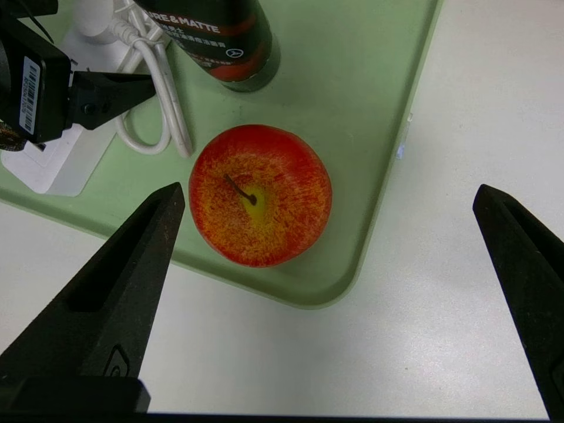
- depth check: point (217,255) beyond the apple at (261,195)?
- Yes.
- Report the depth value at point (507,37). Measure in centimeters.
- 22.7 centimeters.
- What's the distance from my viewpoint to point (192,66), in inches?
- 10.7 inches.
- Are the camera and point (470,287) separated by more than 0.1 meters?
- Yes.
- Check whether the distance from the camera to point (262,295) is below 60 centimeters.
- Yes.
